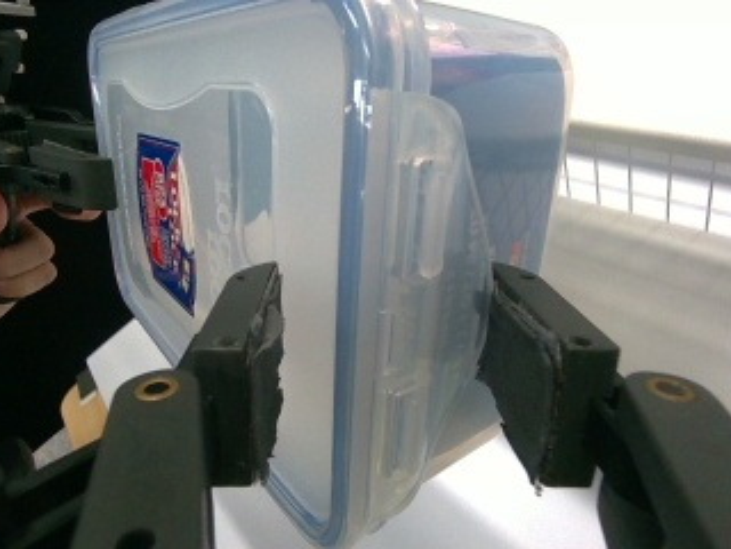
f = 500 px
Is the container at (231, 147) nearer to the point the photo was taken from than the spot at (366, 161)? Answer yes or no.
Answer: No
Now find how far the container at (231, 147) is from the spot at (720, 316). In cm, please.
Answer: 30.1
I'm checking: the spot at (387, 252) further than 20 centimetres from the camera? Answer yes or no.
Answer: No
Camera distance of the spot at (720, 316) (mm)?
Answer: 300
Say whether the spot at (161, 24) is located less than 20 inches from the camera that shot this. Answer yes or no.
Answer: Yes
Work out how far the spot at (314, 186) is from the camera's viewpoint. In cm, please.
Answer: 9.3
